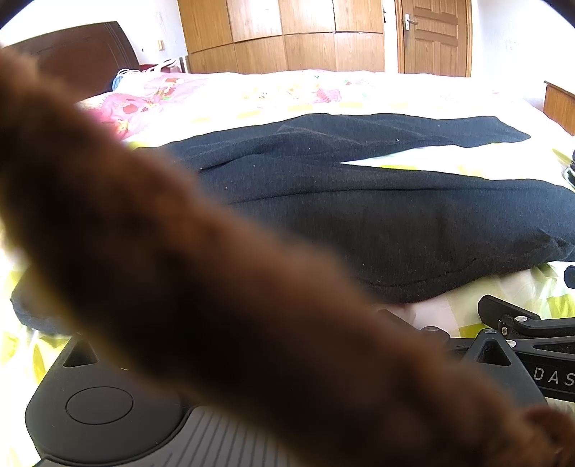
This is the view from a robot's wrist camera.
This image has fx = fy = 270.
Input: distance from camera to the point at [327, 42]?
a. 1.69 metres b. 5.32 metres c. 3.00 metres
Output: a
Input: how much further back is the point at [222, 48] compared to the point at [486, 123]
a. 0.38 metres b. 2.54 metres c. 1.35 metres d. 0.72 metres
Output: c
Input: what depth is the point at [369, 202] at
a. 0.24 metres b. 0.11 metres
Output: a
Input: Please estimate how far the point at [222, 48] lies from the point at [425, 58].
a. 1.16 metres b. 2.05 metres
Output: b
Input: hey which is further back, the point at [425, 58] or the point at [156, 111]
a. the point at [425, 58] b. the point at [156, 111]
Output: a
